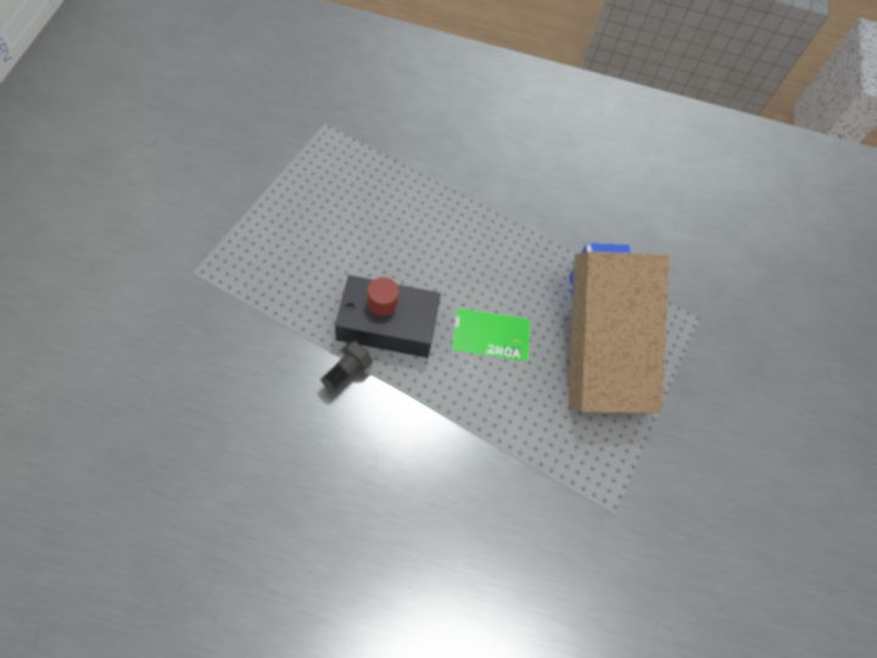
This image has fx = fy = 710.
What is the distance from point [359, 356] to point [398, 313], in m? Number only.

0.063

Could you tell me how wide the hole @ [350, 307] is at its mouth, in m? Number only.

0.011

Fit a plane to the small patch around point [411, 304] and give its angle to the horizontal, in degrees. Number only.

0

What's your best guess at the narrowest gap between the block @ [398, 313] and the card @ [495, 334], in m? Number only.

0.022

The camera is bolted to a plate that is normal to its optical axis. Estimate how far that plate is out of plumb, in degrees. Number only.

63

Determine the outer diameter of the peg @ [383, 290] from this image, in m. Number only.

0.032

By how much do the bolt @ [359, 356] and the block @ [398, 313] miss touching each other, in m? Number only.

0.006

